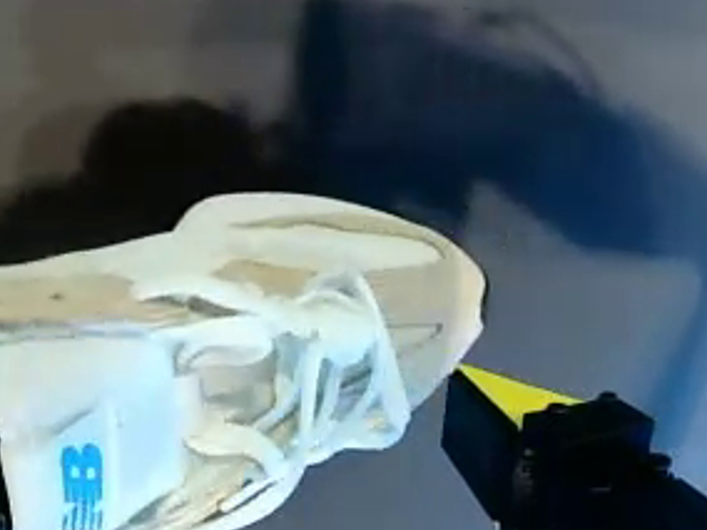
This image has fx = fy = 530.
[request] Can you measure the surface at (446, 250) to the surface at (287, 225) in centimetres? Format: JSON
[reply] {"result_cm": 6.2}
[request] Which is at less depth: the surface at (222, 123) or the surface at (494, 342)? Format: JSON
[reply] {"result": "surface at (222, 123)"}
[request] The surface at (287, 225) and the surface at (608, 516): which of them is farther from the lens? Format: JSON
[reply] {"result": "surface at (287, 225)"}
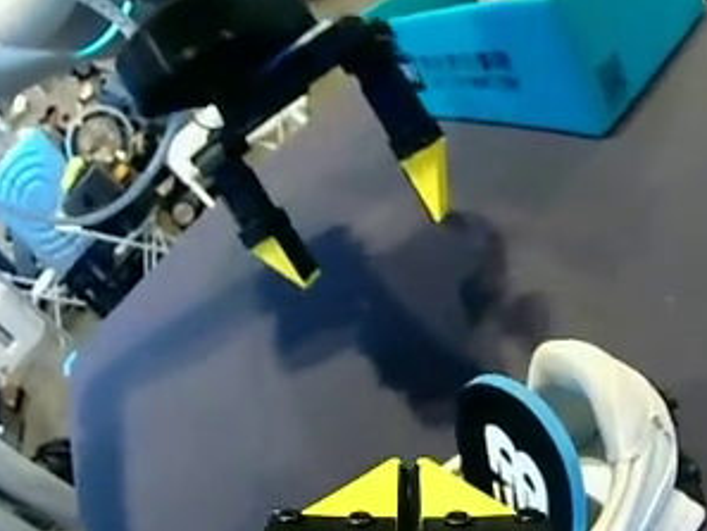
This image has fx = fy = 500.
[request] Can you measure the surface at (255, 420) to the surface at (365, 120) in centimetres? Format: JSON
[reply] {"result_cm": 48.1}
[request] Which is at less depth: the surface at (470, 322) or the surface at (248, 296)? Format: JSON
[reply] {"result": "surface at (470, 322)"}
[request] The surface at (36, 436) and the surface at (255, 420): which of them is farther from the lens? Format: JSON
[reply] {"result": "surface at (36, 436)"}
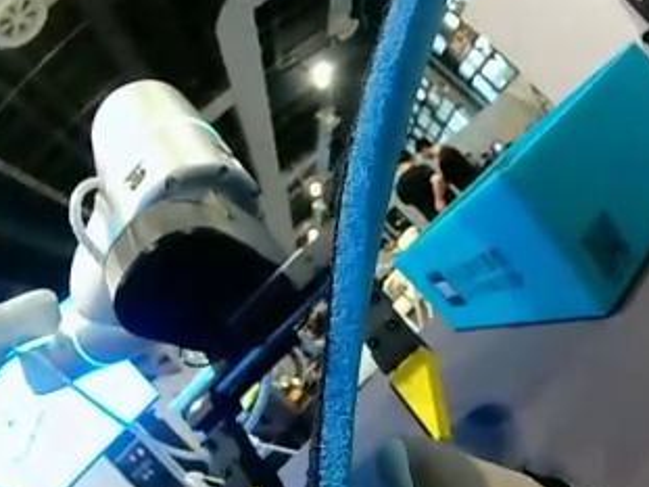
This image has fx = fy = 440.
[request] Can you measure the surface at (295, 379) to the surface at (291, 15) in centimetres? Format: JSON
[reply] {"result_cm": 540.5}
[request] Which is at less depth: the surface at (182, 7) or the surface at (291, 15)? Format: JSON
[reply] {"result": "surface at (182, 7)"}
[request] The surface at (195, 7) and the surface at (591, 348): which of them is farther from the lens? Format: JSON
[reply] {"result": "surface at (195, 7)"}
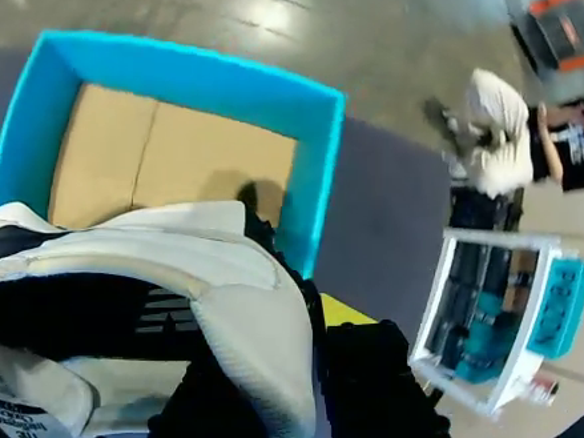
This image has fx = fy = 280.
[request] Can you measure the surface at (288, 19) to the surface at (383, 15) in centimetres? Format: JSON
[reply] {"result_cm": 64.7}
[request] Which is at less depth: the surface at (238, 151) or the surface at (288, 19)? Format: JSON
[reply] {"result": "surface at (238, 151)"}
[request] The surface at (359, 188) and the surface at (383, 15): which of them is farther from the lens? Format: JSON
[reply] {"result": "surface at (383, 15)"}
